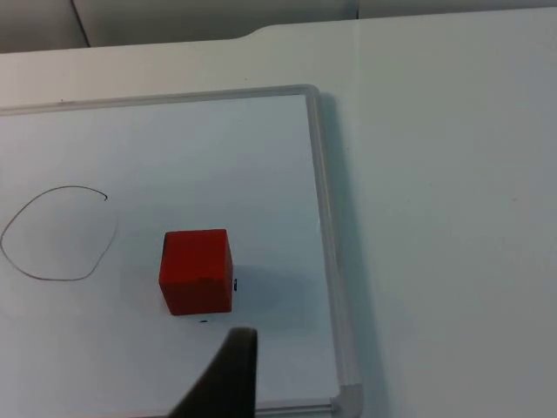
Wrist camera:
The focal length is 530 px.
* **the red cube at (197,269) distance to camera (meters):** 0.400
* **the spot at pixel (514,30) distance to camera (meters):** 0.695
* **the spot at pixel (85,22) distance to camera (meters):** 0.781
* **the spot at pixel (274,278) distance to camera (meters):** 0.454
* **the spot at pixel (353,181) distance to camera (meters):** 0.533
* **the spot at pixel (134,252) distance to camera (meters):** 0.481
